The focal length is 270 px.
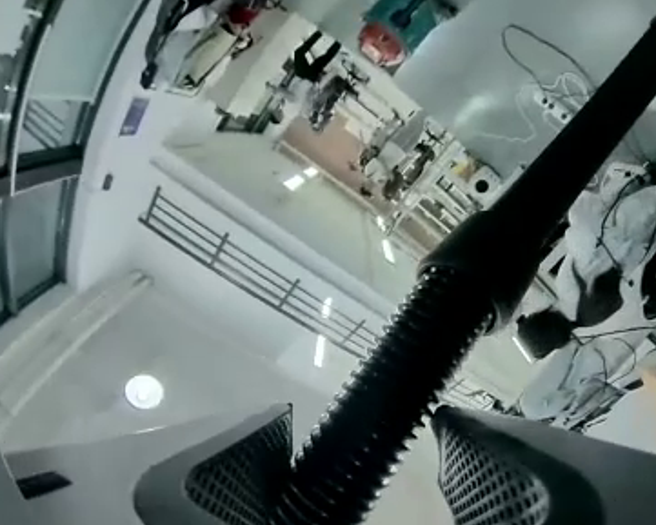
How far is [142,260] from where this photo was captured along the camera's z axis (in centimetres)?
445.0

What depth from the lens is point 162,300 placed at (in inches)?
189.08

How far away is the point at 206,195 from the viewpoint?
369.3 cm

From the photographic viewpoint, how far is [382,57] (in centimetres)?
119.2

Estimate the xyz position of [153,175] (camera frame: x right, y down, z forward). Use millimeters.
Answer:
(-2489, -1239, 3557)

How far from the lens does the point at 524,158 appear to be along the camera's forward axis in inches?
78.82

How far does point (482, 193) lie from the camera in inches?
126.29

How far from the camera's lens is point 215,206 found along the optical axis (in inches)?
146.86

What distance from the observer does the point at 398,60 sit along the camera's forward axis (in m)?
1.222

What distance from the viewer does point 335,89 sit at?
4905 millimetres
